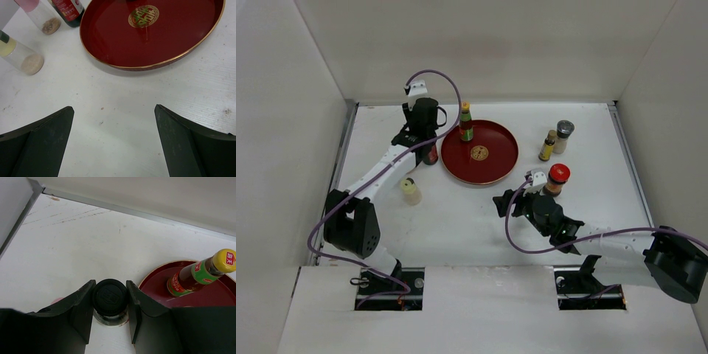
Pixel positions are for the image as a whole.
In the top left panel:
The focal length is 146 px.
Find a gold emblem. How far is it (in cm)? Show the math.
Position in the image: (143, 15)
Endpoints: (128, 21), (158, 11)
Span in pixels = sqrt((158 - 128)^2 + (21 - 11)^2) = 32 px
Actual span ≈ 7.0 cm
Depth = focal length * actual span / span in pixels = 146 * 7.0 / 32 = 31.9 cm
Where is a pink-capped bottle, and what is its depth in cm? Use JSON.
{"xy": [41, 16], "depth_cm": 37.9}
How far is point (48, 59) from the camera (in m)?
0.381
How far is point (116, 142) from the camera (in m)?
0.241
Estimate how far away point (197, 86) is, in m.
0.234
